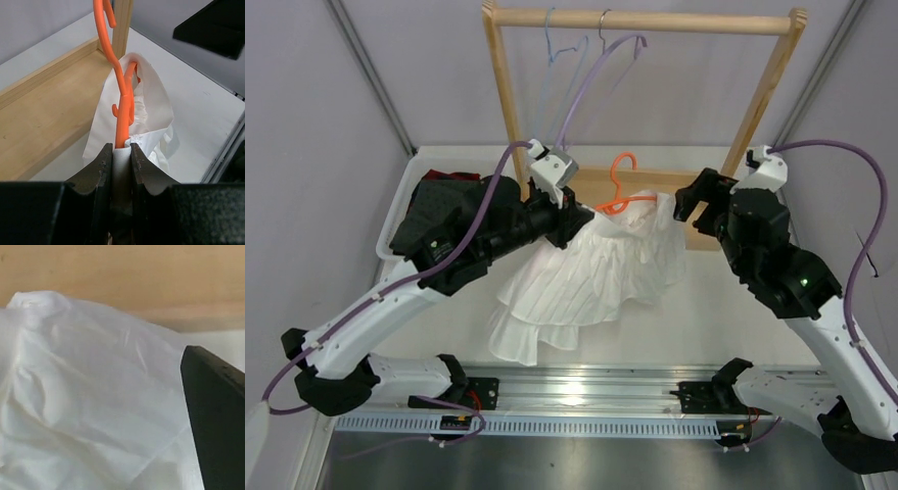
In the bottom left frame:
camera to the skirt @ (73, 423) distance pls
(Unit: inches) Just the number.
Answer:
9.3
Distance from camera: which is greater, the spot at pixel (181, 446) or the spot at pixel (11, 451)?
Answer:
spot at pixel (181, 446)
Estimate the distance from the camera to the spot at pixel (57, 422). (Unit: inches) Just the number.
Answer:
9.0
